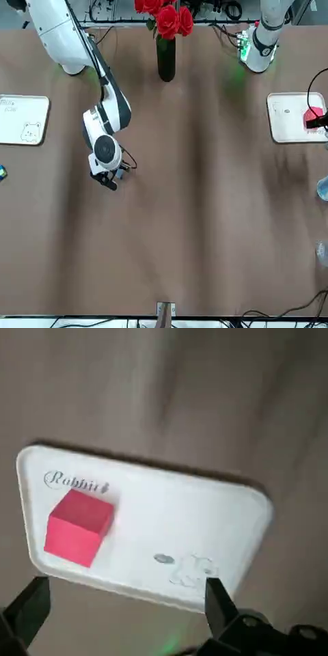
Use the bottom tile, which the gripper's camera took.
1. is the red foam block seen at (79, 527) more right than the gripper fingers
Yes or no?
No
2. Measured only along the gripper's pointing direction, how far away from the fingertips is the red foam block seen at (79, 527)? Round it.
13 cm
